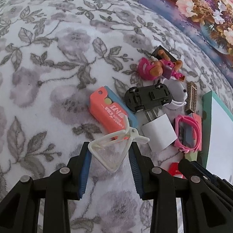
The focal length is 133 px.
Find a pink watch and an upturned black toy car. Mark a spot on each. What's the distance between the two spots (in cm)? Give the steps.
Pink watch: at (188, 134), depth ≈ 19.7 cm
Upturned black toy car: at (147, 96), depth ≈ 18.5 cm
Offset across the image ≈ 10.2 cm
Depth offset = 19.7 - 18.5 = 1.2 cm
Distance = √(offset across the image² + depth offset²) = √(10.2² + 1.2²) = 10.3 cm
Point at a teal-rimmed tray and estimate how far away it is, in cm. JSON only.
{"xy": [206, 114], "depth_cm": 23.1}
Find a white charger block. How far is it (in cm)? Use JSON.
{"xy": [159, 132], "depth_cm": 16.7}
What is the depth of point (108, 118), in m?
0.157
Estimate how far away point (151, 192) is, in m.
0.064
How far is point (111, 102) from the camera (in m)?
0.166
